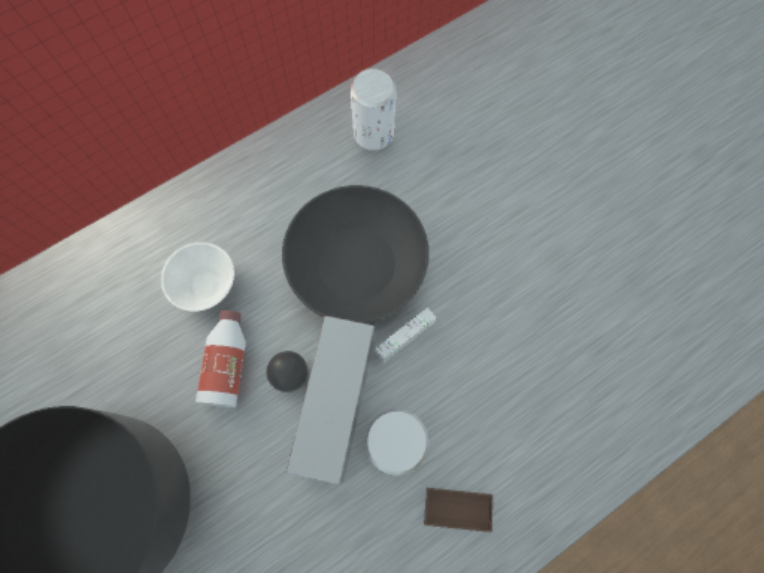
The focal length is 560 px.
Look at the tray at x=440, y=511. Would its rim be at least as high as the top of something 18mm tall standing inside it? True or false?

False

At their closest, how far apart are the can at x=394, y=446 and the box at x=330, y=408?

16mm

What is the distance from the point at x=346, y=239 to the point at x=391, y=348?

190mm

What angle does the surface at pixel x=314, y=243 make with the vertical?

64°

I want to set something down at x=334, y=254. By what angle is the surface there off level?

0°

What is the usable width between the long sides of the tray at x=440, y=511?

42mm

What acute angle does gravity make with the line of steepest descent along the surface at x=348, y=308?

62°

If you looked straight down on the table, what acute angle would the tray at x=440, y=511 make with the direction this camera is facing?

86°

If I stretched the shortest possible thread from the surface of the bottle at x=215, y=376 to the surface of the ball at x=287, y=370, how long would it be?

36mm

